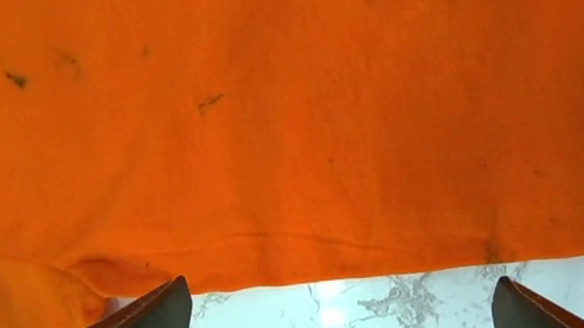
Is the separation between the orange cloth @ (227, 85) and the tool tip below 10 in? True or false?
True
